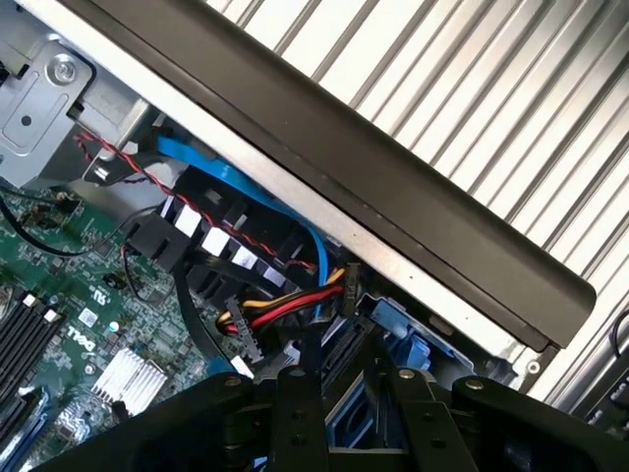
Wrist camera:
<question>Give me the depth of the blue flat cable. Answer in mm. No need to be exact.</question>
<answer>166 mm</answer>
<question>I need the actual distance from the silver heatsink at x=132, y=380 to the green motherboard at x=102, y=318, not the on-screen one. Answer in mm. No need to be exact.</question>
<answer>56 mm</answer>
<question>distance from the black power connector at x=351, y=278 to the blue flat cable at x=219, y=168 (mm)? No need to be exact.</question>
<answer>73 mm</answer>
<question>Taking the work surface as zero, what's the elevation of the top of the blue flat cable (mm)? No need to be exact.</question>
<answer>174 mm</answer>
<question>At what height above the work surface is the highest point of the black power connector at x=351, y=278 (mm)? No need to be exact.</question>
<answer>178 mm</answer>
